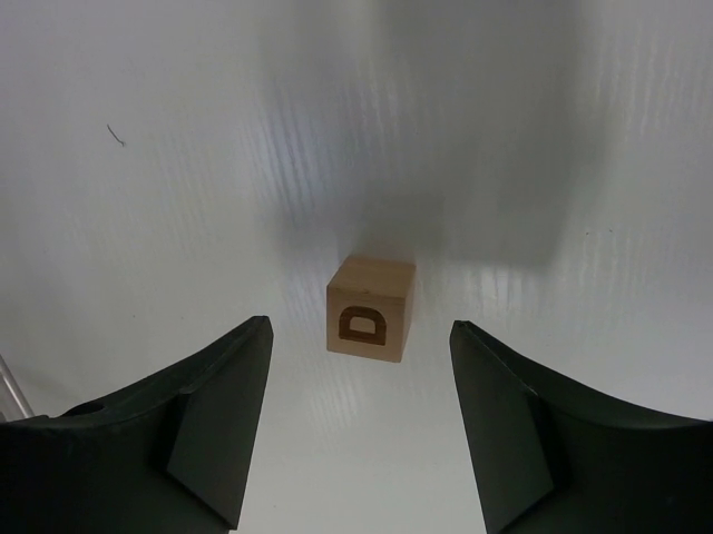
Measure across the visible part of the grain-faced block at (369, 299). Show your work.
True size: about 3.9 cm
Edges: (361, 355), (375, 259)
Apparent size = sqrt((375 - 361)^2 + (355 - 259)^2) = 97 px
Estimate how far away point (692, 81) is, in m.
0.132
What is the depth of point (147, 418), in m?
0.069
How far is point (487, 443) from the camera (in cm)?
10.6
